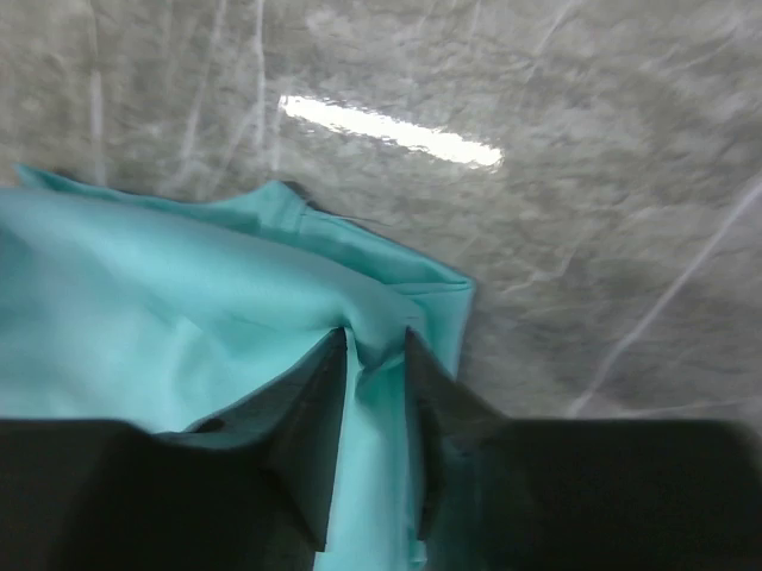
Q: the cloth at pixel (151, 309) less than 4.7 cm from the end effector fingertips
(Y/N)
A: N
